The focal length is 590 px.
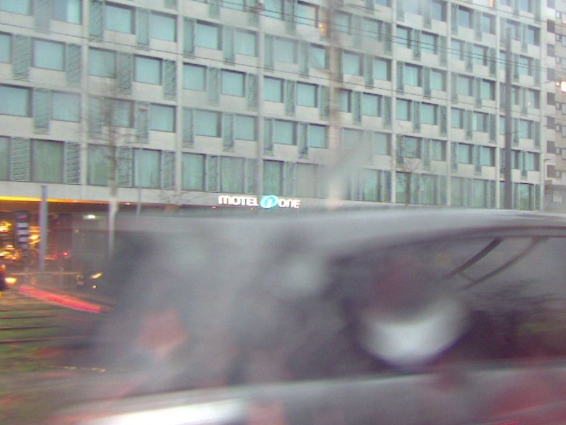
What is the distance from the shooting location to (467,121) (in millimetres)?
50467

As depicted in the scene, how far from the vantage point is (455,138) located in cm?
4990

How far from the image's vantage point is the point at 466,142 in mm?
50641

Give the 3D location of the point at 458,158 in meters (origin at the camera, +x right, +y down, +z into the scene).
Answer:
(14.96, -4.41, 49.80)

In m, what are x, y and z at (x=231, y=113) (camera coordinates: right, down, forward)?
(-3.47, -6.41, 40.46)

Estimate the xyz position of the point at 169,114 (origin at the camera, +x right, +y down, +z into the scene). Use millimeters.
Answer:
(-7229, -6055, 38829)

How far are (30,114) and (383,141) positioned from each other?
25407mm

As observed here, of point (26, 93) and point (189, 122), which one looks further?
point (189, 122)

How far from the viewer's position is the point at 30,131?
34.6 metres

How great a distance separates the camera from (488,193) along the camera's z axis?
169ft

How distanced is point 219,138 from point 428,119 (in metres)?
18.8

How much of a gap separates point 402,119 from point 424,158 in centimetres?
365

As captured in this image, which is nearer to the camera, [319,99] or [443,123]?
[319,99]

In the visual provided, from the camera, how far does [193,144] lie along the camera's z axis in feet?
128

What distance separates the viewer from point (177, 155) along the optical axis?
38.4 m

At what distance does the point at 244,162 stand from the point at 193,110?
476 cm

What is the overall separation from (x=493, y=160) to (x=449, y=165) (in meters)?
5.07

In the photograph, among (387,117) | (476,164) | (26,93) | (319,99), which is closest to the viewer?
(319,99)

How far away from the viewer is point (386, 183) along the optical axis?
4624 cm

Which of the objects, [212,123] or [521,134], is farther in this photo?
[521,134]

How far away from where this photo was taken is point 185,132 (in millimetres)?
39223

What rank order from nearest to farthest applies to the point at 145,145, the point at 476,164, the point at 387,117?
the point at 145,145, the point at 387,117, the point at 476,164

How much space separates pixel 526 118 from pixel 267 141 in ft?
89.3
